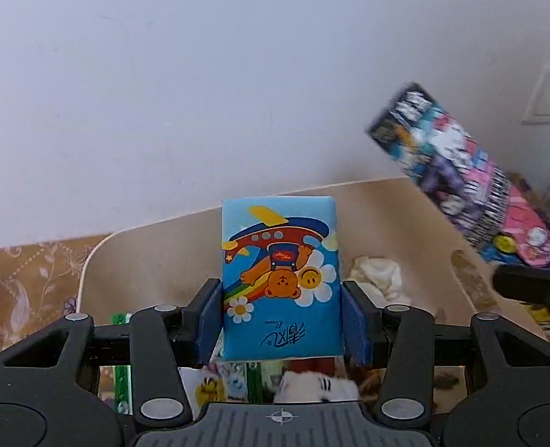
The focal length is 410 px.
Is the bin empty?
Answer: No, the bin has several items in it.
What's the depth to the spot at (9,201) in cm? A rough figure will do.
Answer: ~38 centimeters.
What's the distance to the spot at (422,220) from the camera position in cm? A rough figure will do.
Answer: ~32 centimeters.
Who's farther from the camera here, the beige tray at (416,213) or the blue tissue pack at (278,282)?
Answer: The beige tray.
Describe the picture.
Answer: A black gripper holds a blue packet with a cartoon bear, rainbow and flowers over a beige bin of assorted items, with a pale wall behind and another colourful packet at the right.
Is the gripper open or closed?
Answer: The gripper is closed around an object.
